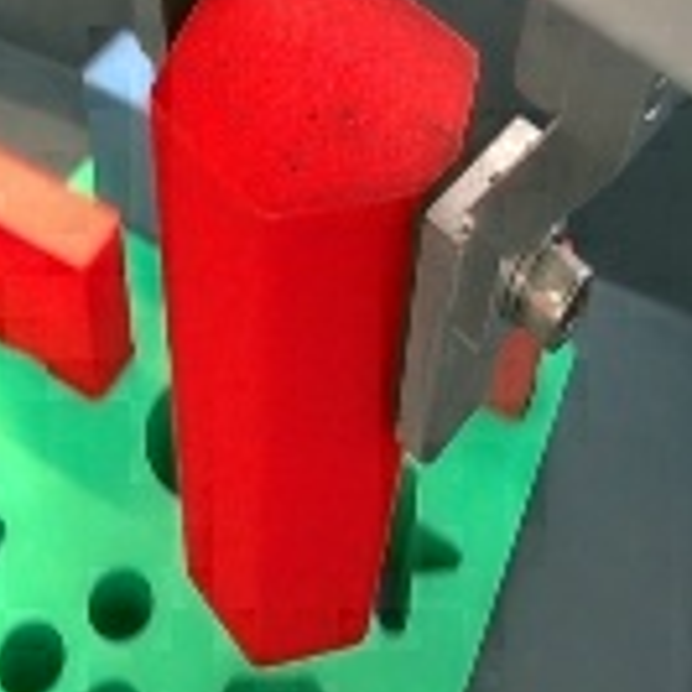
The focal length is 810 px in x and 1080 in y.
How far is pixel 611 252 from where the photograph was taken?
0.448 m

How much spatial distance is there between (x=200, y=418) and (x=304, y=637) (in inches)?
2.11

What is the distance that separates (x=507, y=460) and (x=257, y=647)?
0.157 meters

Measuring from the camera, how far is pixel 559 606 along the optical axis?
34.2 centimetres

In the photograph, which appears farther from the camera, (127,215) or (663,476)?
(663,476)

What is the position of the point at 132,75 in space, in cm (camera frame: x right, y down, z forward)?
(-8.7, -8.2, 33.2)

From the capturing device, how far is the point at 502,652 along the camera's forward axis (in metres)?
0.327

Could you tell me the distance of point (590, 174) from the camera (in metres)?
0.112

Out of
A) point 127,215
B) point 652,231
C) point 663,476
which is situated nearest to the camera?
point 127,215

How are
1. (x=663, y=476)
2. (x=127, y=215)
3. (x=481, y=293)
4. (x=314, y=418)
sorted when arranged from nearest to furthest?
(x=481, y=293) < (x=314, y=418) < (x=127, y=215) < (x=663, y=476)

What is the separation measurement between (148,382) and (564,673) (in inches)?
7.37

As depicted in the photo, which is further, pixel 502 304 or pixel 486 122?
pixel 486 122

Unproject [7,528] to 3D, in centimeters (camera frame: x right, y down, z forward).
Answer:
(-11.8, 4.8, 27.2)

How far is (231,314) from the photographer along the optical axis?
13.5 centimetres

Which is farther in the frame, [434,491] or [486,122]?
[486,122]

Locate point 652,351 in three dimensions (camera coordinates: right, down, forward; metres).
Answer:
(0.157, 0.003, 0.431)

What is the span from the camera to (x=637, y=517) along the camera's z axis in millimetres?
371

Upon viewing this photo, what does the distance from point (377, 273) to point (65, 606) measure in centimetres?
17.7

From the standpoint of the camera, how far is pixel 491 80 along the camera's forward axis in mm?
436

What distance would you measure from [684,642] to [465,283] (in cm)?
26.9

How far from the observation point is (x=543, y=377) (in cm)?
34.1

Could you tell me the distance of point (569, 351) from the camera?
0.351 metres

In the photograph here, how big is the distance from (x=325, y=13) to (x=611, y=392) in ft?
1.002
